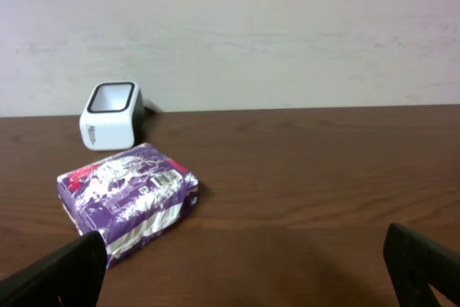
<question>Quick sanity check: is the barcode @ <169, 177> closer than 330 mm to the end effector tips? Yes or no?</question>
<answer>Yes</answer>
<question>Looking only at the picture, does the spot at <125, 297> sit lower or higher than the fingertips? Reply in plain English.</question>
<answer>In the picture, the spot at <125, 297> appears lower than the fingertips.</answer>
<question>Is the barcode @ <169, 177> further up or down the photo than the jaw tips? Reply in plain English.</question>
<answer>In the photo, the barcode @ <169, 177> appears further up.</answer>
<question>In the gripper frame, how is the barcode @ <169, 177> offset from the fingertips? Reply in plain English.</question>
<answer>The gripper should go 80 mm left, 82 mm down and 196 mm forward.</answer>
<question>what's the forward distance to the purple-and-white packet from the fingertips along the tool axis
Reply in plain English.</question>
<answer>Around 165 mm forward.</answer>
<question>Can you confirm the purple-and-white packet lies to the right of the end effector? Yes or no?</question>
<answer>No</answer>
